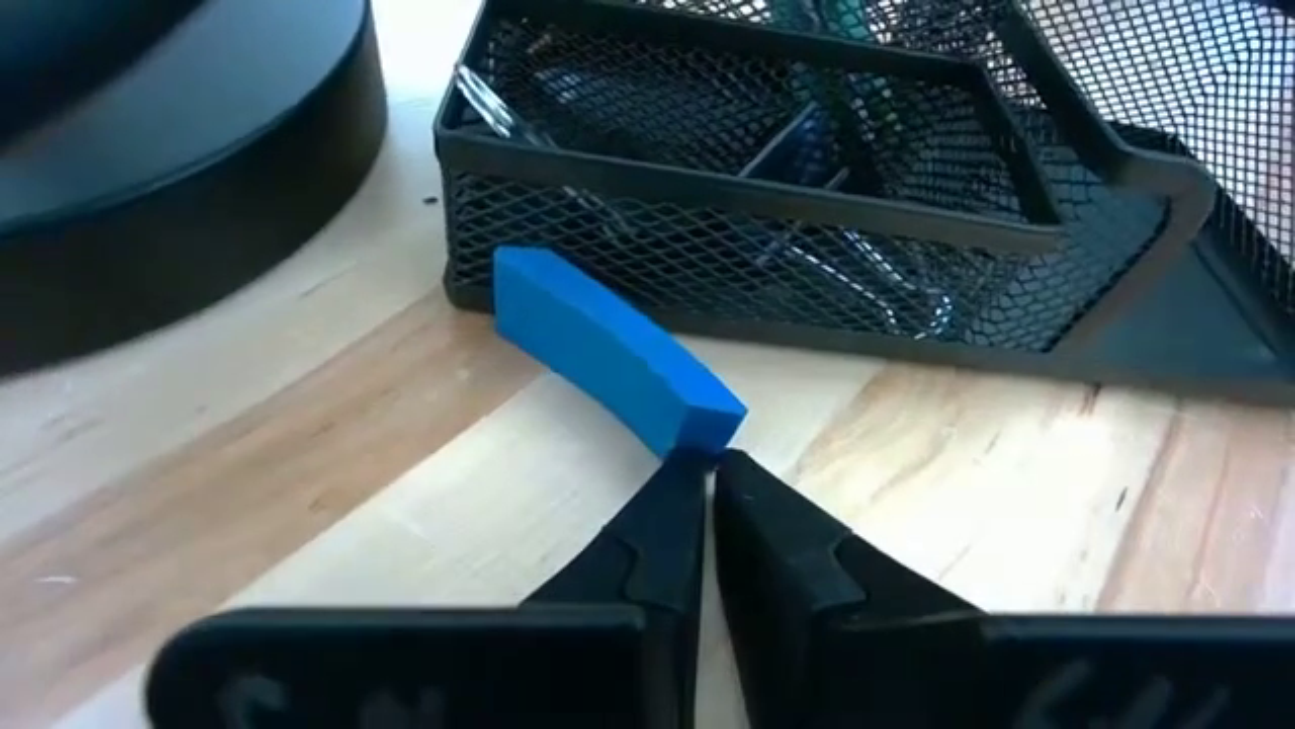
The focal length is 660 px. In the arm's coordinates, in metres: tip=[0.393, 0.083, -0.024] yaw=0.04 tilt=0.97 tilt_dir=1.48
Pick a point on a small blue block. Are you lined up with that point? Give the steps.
Small blue block: at (695, 422)
Going straight down, the gripper lands at: (712, 485)
Error right in the image ≈ -0.008 m
Error up in the image ≈ 0.000 m
Image right, in the arm's axes = (cos(yaw), sin(yaw)) = (cos(0.04), sin(0.04)) = (0.999, 0.040)
Image up, in the arm's axes = (-sin(yaw), cos(yaw)) = (-0.040, 0.999)
Move = error right · image right + error up · image up = -0.008 · (0.999, 0.040) + 0.000 · (-0.040, 0.999) = (-0.008, 0.000) m
New position = tip + move = (0.393, 0.083) + (-0.008, 0.000) = (0.385, 0.083) m
Distance to move = √((-0.008)² + 0.000²) = 0.008 m
Lined up (within 0.02 m)? 0.008 < 0.02, so yes
